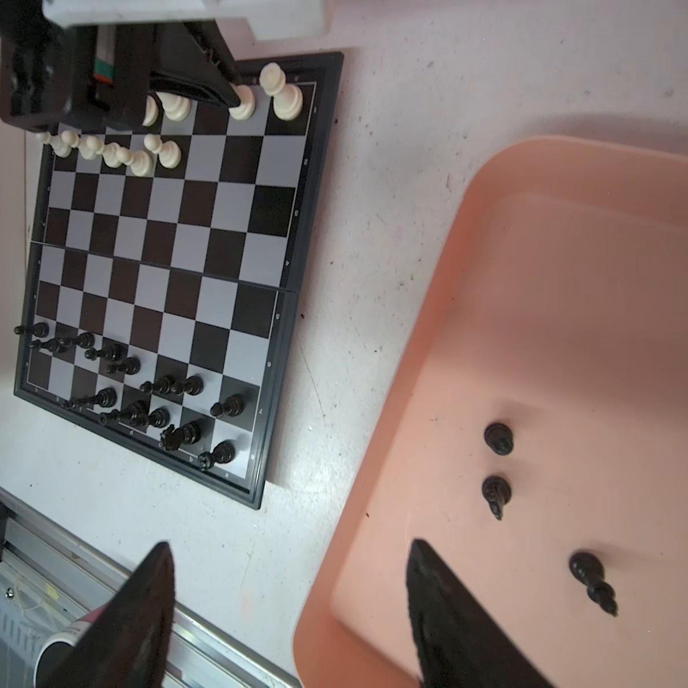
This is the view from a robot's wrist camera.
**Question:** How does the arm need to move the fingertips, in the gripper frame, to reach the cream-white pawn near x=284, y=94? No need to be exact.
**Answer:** 0.00 m to the right, 0.11 m up and 0.18 m forward.

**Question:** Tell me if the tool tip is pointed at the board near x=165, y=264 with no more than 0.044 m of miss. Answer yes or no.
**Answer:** No.

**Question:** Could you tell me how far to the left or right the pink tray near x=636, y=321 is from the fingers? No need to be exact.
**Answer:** 0.16 m to the right.

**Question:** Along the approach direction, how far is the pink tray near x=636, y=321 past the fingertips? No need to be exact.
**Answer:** Approx. 0.09 m.

